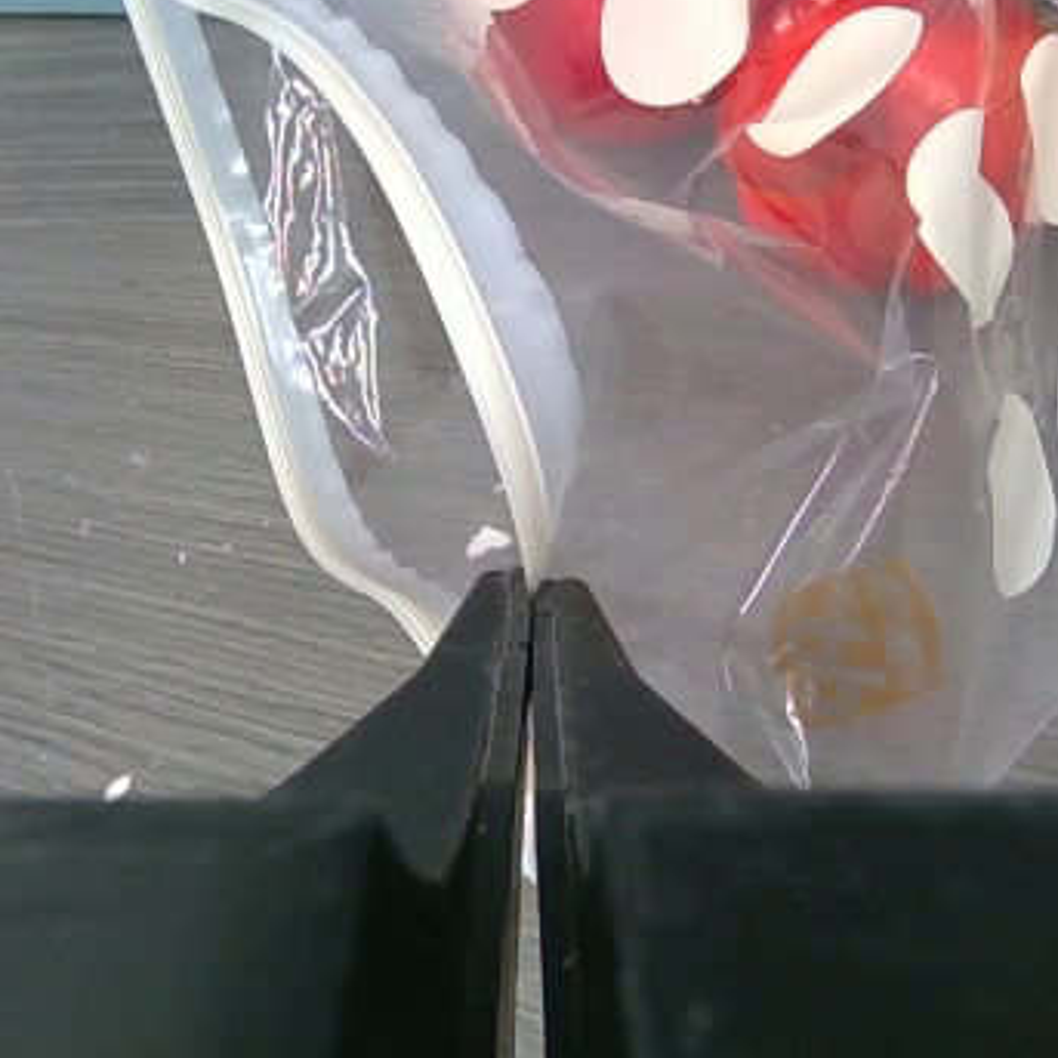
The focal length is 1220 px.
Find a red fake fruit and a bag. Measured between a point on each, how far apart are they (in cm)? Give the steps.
Red fake fruit: pixel (834, 195), depth ≈ 19.0 cm
Bag: pixel (957, 149), depth ≈ 17.0 cm
Gap across the image ≈ 1.3 cm
Depth gap = 19.0 - 17.0 = 2.0 cm
Total distance = √(gap across the image² + depth gap²) = √(1.3² + 2.0²) = 2.4 cm
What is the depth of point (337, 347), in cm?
28.4
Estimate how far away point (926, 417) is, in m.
0.212
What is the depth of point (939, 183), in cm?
17.1
